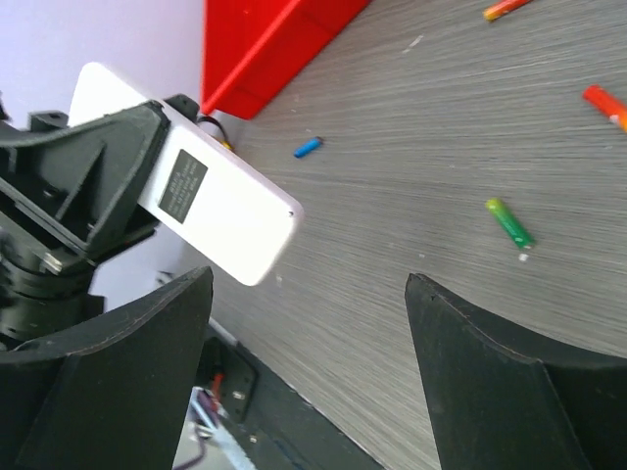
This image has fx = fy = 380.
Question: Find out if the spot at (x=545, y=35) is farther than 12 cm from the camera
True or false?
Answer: True.

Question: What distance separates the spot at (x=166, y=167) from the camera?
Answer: Roughly 18.7 cm.

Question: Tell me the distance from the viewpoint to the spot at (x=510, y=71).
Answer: Roughly 29.1 cm.

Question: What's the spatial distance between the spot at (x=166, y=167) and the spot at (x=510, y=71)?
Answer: Roughly 26.3 cm.

